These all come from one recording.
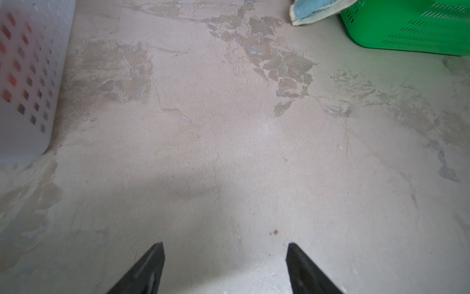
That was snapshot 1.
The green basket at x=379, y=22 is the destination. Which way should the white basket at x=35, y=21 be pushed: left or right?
right

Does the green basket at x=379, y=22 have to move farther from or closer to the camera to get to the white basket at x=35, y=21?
closer

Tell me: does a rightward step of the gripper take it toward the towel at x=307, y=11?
yes

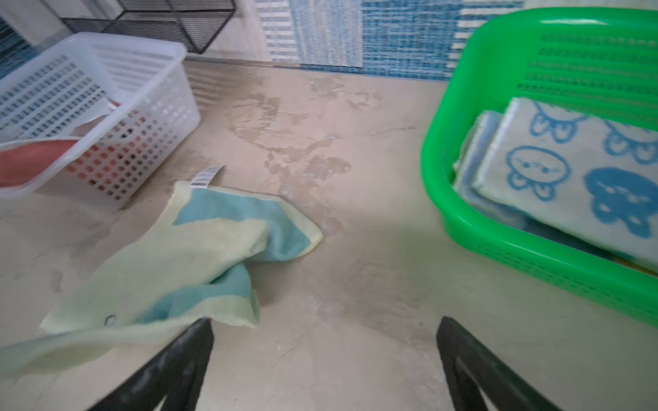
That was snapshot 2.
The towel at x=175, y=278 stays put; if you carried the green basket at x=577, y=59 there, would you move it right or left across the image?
left

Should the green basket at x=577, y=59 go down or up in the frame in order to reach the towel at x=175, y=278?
down

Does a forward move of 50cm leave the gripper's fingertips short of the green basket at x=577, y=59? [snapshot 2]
no

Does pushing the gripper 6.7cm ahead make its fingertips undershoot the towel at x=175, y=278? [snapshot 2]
yes

